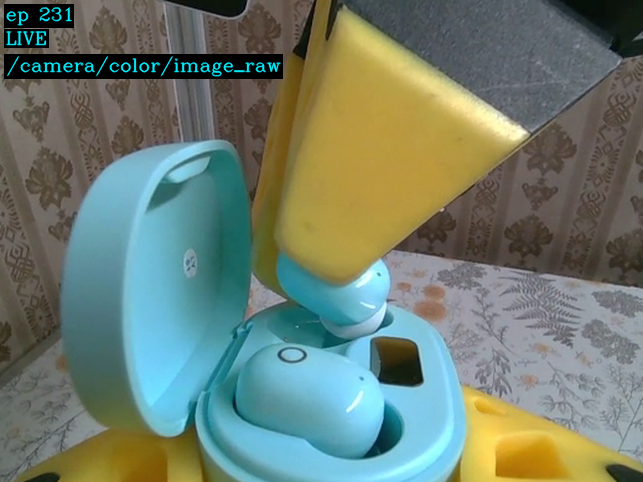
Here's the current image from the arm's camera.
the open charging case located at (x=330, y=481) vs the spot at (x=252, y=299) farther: the spot at (x=252, y=299)
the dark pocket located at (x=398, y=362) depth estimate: 8.7 cm
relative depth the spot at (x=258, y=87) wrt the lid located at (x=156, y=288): 66.3 cm
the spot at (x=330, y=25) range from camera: 7.3 cm
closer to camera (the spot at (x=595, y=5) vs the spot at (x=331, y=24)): the spot at (x=331, y=24)
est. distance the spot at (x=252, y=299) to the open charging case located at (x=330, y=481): 56.5 cm
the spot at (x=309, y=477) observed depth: 6.2 cm
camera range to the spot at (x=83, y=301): 6.2 cm
